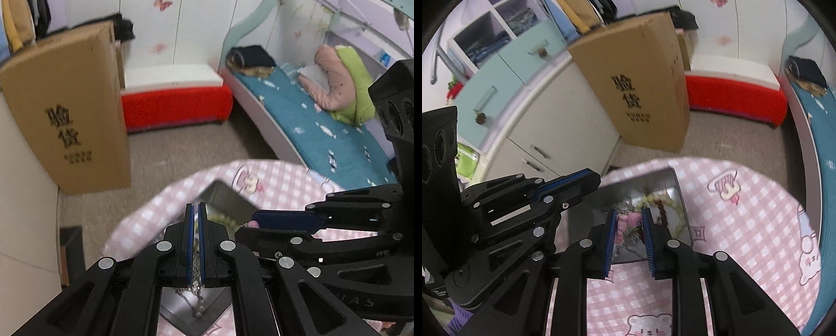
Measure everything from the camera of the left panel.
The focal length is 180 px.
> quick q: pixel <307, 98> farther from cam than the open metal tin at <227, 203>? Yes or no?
yes
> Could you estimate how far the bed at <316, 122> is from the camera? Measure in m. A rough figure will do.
1.01
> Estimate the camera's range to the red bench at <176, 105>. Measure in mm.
1122
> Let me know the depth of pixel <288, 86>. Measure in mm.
1231
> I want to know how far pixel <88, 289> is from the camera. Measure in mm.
48
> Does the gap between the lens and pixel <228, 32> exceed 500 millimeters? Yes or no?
yes
